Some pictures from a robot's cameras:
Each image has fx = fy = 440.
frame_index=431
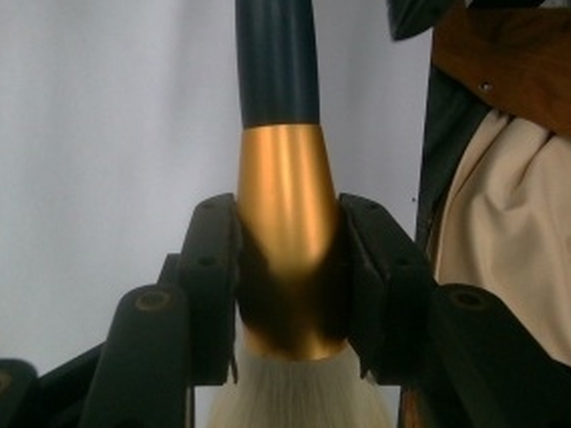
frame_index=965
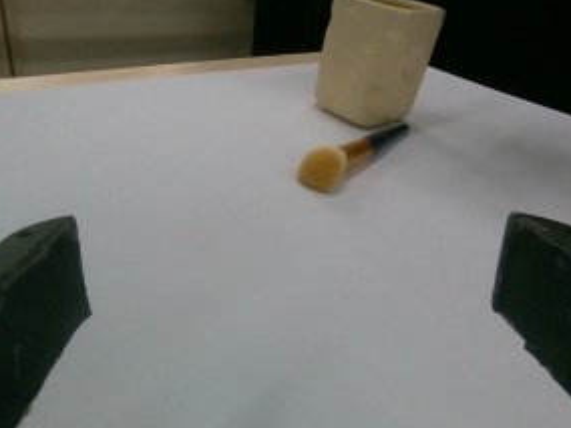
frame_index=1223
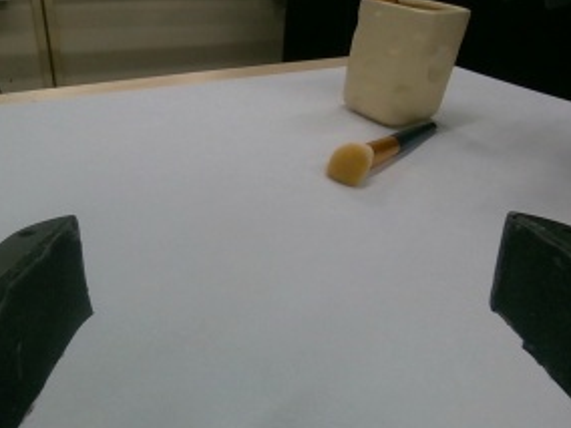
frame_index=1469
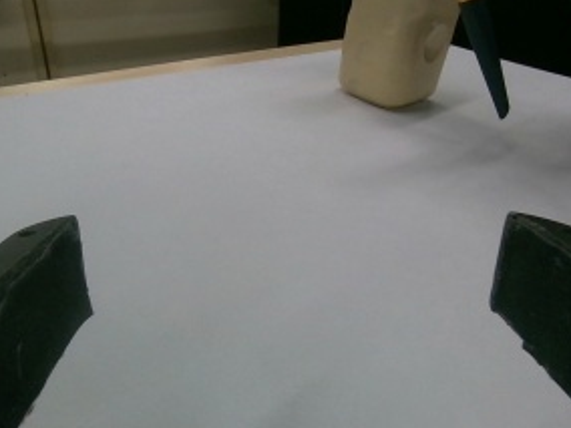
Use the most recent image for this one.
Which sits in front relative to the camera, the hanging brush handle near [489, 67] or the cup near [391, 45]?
The hanging brush handle.
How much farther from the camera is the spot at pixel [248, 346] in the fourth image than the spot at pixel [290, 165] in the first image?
113 mm.
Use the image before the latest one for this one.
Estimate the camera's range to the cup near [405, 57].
397 mm.
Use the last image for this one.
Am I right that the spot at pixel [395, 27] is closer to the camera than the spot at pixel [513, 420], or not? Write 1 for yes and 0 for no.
0
